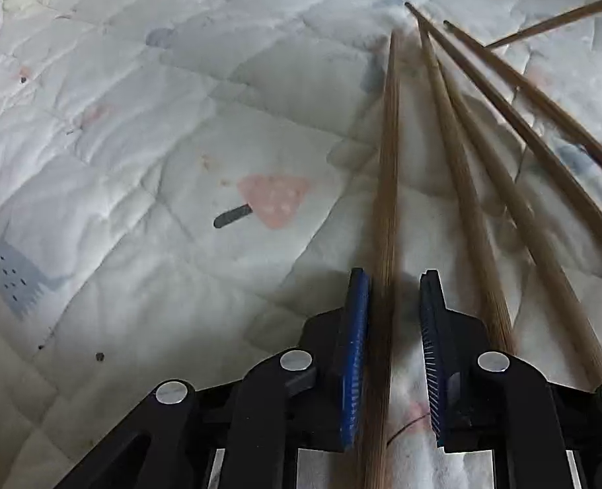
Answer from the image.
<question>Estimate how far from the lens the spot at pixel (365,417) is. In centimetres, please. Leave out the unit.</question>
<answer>10.5</answer>
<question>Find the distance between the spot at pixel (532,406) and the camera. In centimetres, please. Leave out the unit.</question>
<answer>6.0</answer>
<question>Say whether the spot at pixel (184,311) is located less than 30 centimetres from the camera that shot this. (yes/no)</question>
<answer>yes</answer>
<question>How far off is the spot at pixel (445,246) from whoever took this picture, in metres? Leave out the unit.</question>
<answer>0.136</answer>
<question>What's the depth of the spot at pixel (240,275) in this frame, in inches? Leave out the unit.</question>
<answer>5.2</answer>
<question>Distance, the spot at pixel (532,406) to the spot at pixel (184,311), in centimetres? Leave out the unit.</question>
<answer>10.1</answer>
